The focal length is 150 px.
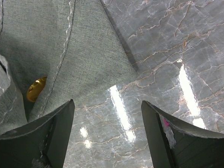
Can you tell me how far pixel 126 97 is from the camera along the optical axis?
0.249m

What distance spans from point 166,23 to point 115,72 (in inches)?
4.04

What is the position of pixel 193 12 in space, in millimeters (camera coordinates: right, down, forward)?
(108, -96, 196)

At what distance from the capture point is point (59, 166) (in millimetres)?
106

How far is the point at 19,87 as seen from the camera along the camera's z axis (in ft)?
1.032

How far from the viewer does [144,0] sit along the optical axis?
0.212 m

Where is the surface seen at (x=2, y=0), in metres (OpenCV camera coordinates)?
(-0.227, -0.173, 0.299)

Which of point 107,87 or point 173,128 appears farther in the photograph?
point 107,87

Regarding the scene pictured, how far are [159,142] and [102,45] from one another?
185 mm

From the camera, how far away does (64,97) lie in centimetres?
26.8

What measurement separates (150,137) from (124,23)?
0.575ft

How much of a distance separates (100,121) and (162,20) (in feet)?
0.642

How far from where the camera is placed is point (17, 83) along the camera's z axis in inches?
12.49

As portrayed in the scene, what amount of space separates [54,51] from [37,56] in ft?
0.155

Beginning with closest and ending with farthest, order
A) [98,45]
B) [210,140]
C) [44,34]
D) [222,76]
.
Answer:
[210,140], [222,76], [98,45], [44,34]

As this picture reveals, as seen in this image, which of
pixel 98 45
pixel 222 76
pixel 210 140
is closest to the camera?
pixel 210 140

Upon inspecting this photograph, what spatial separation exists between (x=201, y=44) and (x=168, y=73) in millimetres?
57

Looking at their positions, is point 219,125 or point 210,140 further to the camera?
point 219,125

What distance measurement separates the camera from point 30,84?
310 millimetres

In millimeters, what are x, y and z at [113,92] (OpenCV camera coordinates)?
(2, 15, 255)

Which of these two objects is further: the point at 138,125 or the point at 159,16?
the point at 138,125

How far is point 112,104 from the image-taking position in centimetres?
26.0

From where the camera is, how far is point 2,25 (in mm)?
311
